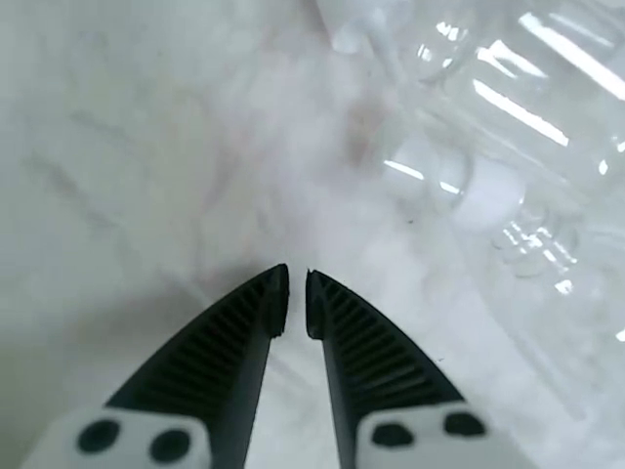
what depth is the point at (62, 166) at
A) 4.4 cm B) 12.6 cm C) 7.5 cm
B
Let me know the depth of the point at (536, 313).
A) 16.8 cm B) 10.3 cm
A
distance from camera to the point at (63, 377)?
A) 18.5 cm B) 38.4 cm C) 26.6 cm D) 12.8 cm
D
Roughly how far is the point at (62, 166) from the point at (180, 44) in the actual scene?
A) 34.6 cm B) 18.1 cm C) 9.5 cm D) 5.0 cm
D
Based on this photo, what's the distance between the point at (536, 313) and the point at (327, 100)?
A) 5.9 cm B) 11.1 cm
B
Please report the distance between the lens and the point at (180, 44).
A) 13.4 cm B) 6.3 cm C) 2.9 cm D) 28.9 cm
A
